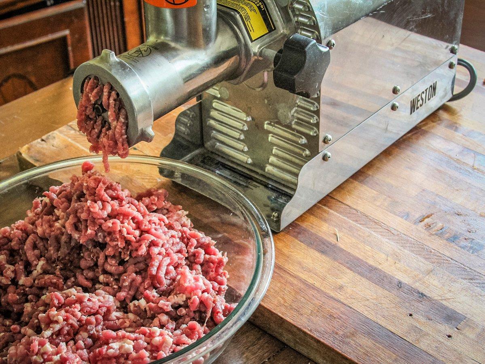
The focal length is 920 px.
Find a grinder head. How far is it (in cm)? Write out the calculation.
Pixel: (124, 91)
Edge pixels: (92, 59), (153, 135)
Apparent size = sqrt((153 - 92)^2 + (135 - 59)^2) = 97 px
True size: about 9.2 cm
Distance from the camera = focal length * true size / apparent size = 920 * 9.2 / 97 = 87.3 cm
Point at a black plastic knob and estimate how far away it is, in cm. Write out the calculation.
Pixel: (300, 66)
Edge pixels: (292, 93), (309, 38)
Apparent size = sqrt((309 - 292)^2 + (93 - 38)^2) = 58 px
True size: about 6.0 cm
Distance from the camera = focal length * true size / apparent size = 920 * 6.0 / 58 = 95.2 cm
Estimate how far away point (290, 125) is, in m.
1.066
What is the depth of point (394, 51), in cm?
114.3
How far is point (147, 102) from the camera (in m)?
0.870
